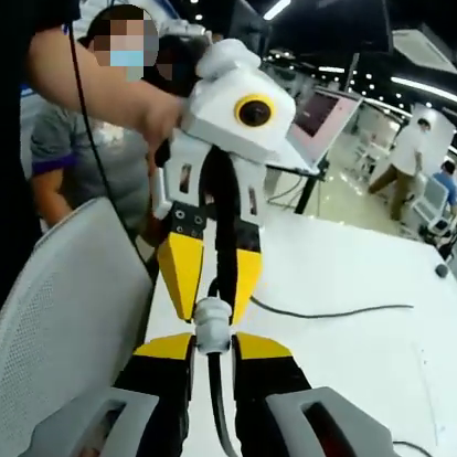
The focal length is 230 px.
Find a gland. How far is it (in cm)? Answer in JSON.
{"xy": [213, 326], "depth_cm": 11.2}
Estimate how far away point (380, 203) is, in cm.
295.0
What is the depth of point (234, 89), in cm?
11.9
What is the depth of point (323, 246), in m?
0.560
